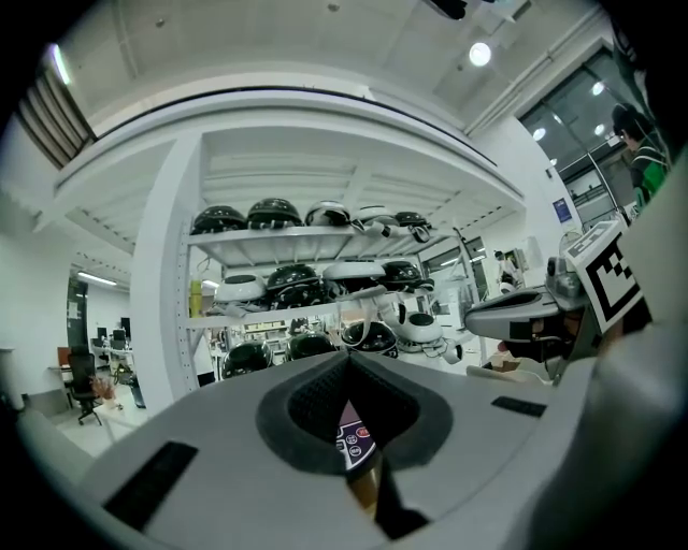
Which of the spot at 363,344 and the spot at 214,168 is the camera farther from?
Of the two, the spot at 363,344 and the spot at 214,168, the farther is the spot at 214,168.
Where along the depth axis is the spot at 482,216, counting from the camera? Roughly is fine.
Along the camera's viewing axis, the spot at 482,216 is 326 cm out.
Which is closer to where the photo was taken from, the spot at 299,262 or the spot at 353,190?
Depth-wise, of the spot at 299,262 and the spot at 353,190, the nearer is the spot at 299,262.
What's the depth of the spot at 355,184 in this frame? Roughly is fine.
The distance between the lens and the spot at 355,184 is 182 cm.
